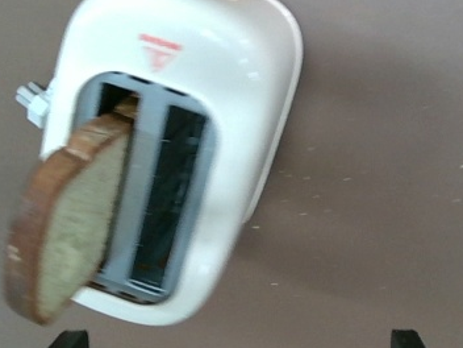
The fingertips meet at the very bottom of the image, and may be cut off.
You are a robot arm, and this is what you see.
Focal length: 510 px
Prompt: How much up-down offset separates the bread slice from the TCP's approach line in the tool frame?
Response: Up 1.7 cm

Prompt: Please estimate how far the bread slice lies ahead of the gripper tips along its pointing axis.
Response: 9.6 cm

